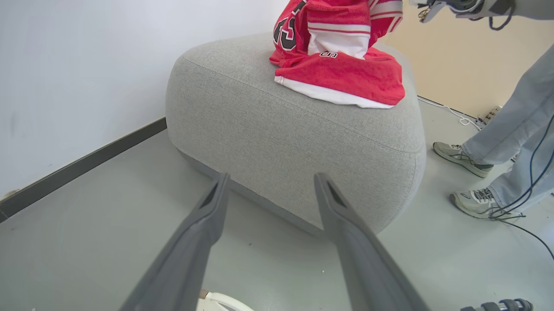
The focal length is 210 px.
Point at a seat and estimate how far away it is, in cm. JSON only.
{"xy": [281, 138], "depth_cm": 36.2}
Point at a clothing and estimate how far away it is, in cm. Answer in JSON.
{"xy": [346, 69], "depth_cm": 33.0}
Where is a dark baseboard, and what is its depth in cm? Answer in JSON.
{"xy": [86, 160], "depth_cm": 52.5}
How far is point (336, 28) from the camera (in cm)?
31.4
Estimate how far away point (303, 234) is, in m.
0.526
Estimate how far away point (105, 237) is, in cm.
42.6
